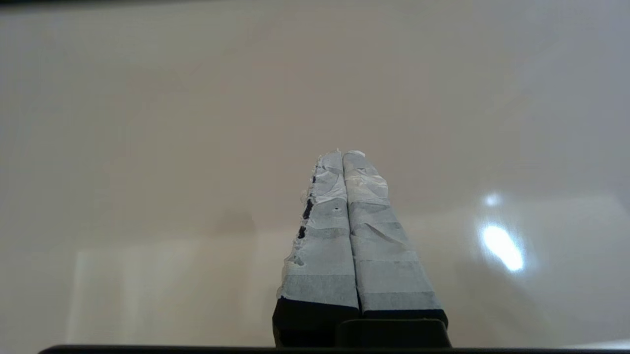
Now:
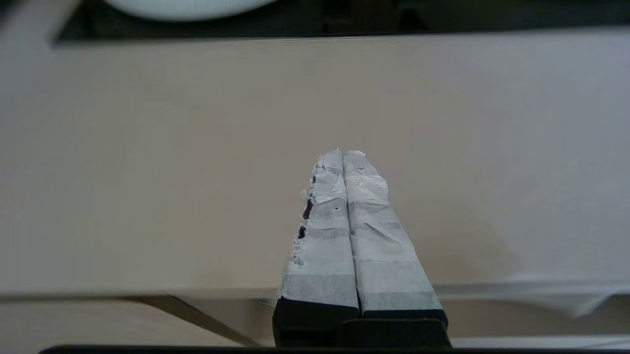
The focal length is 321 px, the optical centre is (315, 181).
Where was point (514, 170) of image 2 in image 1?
[530, 197]
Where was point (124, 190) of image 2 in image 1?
[28, 259]
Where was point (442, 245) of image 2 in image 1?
[446, 307]
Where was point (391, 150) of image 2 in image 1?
[384, 175]
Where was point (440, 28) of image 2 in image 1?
out of view
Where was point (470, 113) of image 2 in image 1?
[481, 113]
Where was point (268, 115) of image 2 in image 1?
[217, 128]
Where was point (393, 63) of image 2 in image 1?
[382, 34]
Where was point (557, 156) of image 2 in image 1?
[580, 173]
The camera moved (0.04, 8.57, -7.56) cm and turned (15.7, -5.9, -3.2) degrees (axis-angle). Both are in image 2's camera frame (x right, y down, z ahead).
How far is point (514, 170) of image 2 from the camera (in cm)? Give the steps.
Match in image 1: (530, 197)
Lens distortion: small
Corrected for the turn = (530, 197) rotated by (-15.7, 5.9, 3.2) degrees = (593, 309)
Shift in y = 309 - 170 = 139 px
Pixels from centre = 309 - 181 = 128 px
Depth = (focal length * move down - pixels from centre * move ahead) / shift = (321 * 8.57 - 128 * (-7.56)) / 139 = (2750.97 - (-967.68)) / 139 = 3718.65 / 139 = 26.8 cm
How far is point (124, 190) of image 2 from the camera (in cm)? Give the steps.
Match in image 1: (28, 259)
Lens distortion: small
Corrected for the turn = (28, 259) rotated by (-15.7, 5.9, 3.2) degrees = (52, 333)
Shift in y = 333 - 190 = 143 px
Pixels from centre = 333 - 181 = 152 px
Depth = (focal length * move down - pixels from centre * move ahead) / shift = (321 * 8.57 - 152 * (-7.56)) / 143 = (2750.97 - (-1149.12)) / 143 = 3900.09 / 143 = 27.3 cm
